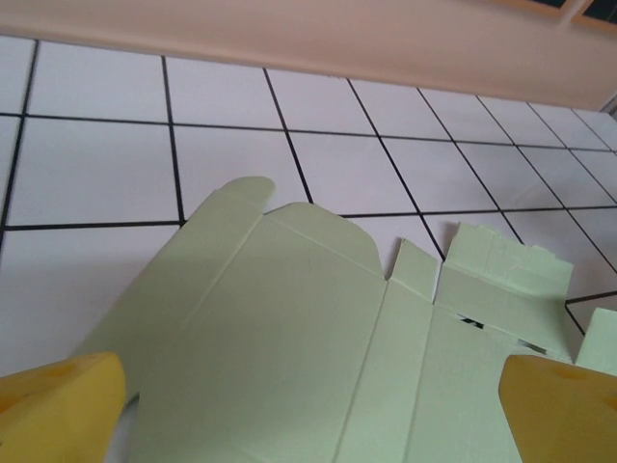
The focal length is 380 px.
### the depth at the white tiled table @ (96,164) (metres)? Format: JSON
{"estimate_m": 0.264}

### Is it the paper box @ (318,357) or the beige wall @ (289,39) that's farther from the camera? Format: JSON
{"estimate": "beige wall"}

### what is distance between the white tiled table @ (96,164) and the paper box @ (318,357)
Give it in metres. Format: JSON
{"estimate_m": 0.200}

### Need depth of the surface at (302,353) from the camera. Give it in metres. Format: JSON
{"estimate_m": 0.227}

### What is the distance between the camera and the surface at (381,222) (metres)? Format: JSON
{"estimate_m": 0.315}

